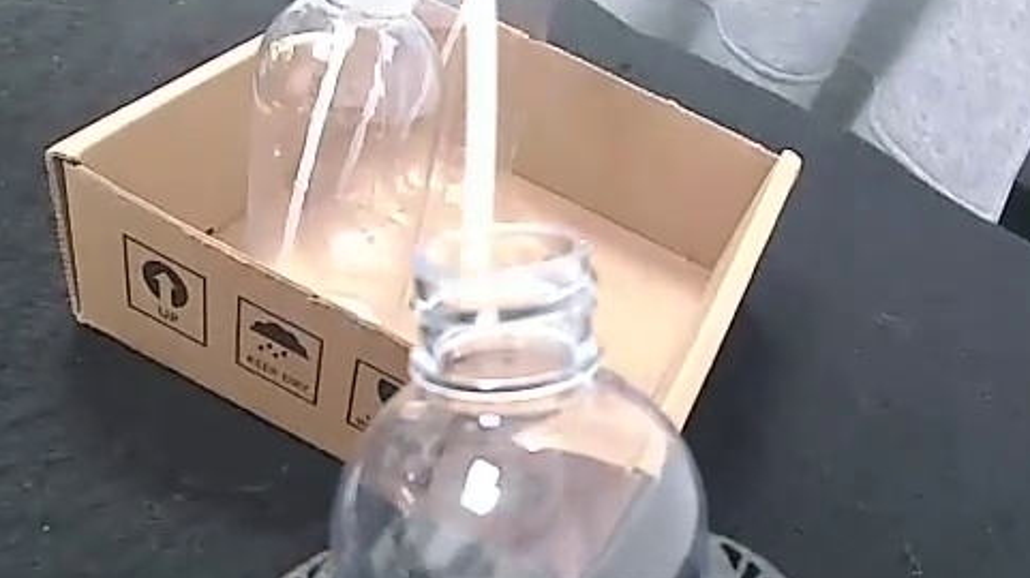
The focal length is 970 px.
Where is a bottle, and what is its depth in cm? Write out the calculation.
Pixel: (347, 67)
Endpoints: (253, 99), (435, 114)
Size in pixels = √((435 - 253)² + (114 - 99)²) = 183 px
Physical size ≈ 4.0 cm
Distance = focal length · physical size / size in pixels = 970 · 4.0 / 183 = 21.2 cm
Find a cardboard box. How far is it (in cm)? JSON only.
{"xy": [671, 195], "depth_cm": 31.9}
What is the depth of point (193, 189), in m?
0.265
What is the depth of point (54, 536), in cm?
21.2
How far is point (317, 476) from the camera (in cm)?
23.8
